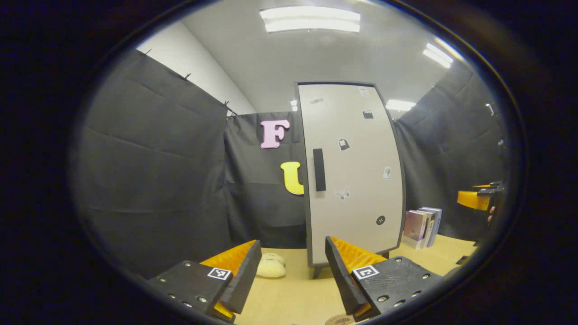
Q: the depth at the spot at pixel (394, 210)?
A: 437 mm.
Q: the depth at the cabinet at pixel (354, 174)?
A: 487 mm.
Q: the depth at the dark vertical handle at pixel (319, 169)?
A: 497 mm.
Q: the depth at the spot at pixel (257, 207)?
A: 1121 mm.
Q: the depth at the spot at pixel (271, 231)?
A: 1050 mm.
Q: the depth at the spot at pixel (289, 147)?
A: 1422 mm.
